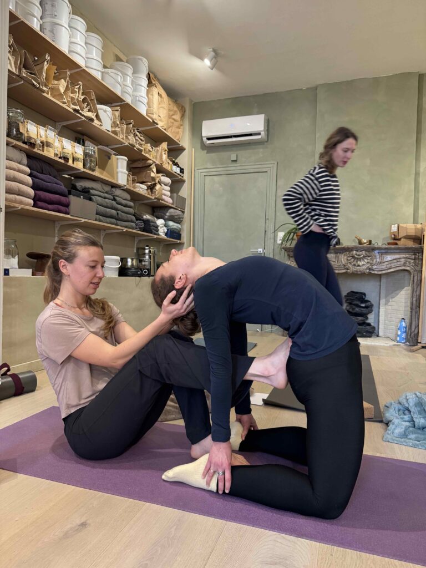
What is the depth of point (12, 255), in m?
2.610
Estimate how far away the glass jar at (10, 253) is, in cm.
268.0
